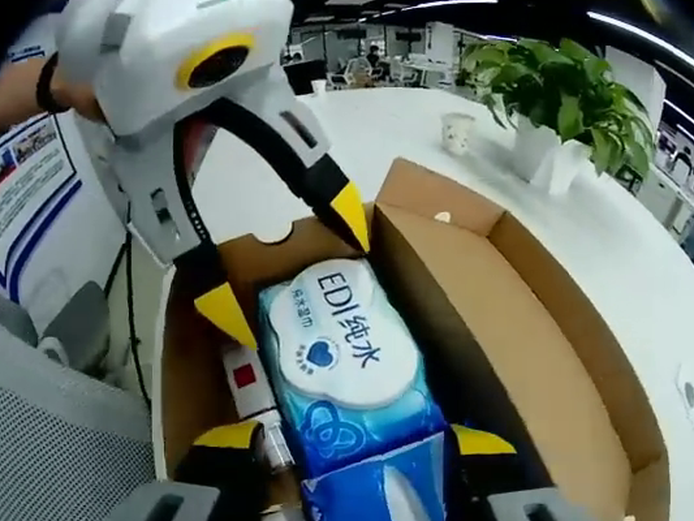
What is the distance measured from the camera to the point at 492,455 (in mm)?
60

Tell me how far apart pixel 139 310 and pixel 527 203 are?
6.171 feet

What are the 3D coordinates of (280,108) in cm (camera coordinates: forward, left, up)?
(12.9, 3.5, 8.3)

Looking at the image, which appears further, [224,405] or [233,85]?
[224,405]

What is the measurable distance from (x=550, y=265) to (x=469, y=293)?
0.133 metres

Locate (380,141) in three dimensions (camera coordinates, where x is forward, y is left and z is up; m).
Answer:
(0.560, -0.072, 0.263)

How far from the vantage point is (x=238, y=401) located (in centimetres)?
15.3

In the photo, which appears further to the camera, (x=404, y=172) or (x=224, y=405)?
(x=404, y=172)

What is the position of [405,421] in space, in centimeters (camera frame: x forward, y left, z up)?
(12.1, -3.0, -8.2)

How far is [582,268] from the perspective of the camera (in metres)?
0.268

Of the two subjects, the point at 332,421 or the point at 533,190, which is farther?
the point at 533,190

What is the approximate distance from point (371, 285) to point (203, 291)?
105 mm

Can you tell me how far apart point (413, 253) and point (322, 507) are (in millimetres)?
150

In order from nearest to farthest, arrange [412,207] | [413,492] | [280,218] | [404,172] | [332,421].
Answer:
[413,492], [332,421], [404,172], [412,207], [280,218]

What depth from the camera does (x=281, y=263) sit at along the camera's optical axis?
7.93 inches

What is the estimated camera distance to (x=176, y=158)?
0.100 m

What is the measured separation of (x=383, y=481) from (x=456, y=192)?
222mm

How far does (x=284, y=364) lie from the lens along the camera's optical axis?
0.139 meters

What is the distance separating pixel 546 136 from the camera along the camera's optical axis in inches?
13.43

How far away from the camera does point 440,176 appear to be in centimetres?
20.9

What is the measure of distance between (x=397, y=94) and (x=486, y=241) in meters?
1.144

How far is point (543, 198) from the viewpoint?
0.396 m

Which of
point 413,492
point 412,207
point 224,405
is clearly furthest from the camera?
point 412,207
